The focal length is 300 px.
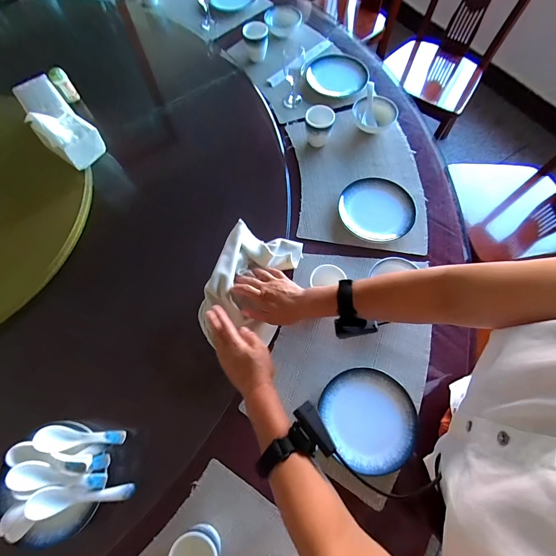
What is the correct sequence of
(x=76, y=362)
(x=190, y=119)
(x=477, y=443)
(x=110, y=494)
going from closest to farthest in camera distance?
(x=477, y=443) < (x=110, y=494) < (x=76, y=362) < (x=190, y=119)

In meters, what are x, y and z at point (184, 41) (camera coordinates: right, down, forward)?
(-0.335, -0.842, 1.104)

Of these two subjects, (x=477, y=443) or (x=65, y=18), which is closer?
(x=477, y=443)

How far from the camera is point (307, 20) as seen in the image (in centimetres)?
100.0

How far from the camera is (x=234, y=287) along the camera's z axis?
1.907ft

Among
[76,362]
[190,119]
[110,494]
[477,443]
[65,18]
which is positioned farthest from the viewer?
[65,18]

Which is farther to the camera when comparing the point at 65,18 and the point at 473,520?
the point at 65,18

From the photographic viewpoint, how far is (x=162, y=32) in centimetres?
113.7

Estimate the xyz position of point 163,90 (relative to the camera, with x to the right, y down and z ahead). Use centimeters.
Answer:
(-53.7, -88.0, 144.8)

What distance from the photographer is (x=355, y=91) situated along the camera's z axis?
833 mm

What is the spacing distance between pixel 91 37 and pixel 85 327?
1.247 meters

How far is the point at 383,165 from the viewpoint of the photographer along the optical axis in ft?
2.553

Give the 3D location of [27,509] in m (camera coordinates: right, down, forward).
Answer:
(-0.380, 0.351, 0.447)

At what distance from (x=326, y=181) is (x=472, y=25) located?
1.482 metres

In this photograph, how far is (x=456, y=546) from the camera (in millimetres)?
257

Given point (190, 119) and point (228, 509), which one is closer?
point (228, 509)

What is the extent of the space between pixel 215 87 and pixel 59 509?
103.9 centimetres

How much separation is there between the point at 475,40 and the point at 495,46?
0.398 ft

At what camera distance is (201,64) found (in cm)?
115.7

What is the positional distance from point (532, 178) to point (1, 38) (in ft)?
7.436

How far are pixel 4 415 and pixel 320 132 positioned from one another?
972 mm

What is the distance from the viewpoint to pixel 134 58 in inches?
52.34

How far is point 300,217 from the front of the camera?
0.731 m
